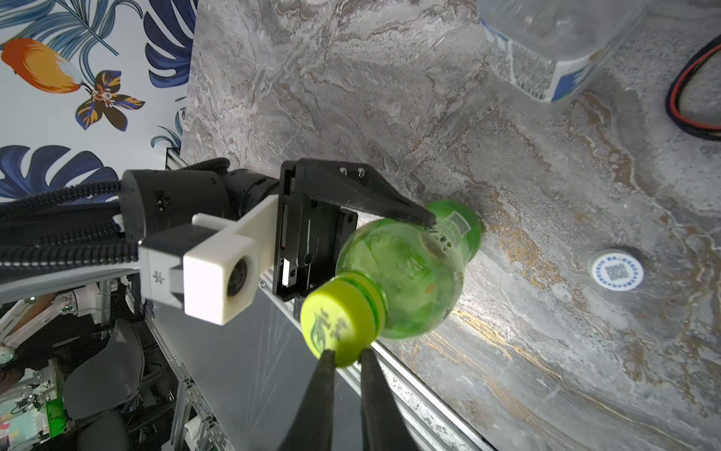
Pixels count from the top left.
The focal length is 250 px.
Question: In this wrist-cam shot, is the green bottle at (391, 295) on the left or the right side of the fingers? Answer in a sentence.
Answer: Horizontally, the green bottle at (391, 295) is offset from the gripper to the right.

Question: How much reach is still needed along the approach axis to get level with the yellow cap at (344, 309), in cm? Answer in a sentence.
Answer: The fingertips would draw even with the yellow cap at (344, 309) after a forward move of 0.9 cm.

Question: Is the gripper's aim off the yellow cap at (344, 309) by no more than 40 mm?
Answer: yes

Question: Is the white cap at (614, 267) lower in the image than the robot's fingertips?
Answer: No.

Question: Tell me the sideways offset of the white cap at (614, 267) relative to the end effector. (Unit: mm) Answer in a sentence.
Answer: To line the gripper up with the white cap at (614, 267), it needs to move 212 mm to the right.

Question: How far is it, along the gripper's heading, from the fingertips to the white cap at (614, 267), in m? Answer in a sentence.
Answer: Moving straight along its axis, the tool tip reaches the level of the white cap at (614, 267) after 0.105 m.

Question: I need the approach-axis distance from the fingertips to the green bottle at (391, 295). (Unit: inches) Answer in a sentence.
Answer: Along the tool axis, the green bottle at (391, 295) sits beyond the tool tip by 1.1 in.

